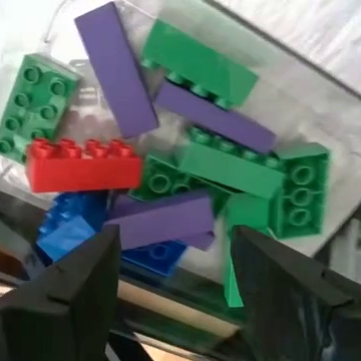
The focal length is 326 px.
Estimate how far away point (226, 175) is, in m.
0.20
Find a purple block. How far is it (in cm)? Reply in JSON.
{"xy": [162, 217], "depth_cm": 20.3}
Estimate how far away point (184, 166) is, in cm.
19.5
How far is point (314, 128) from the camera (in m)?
0.22
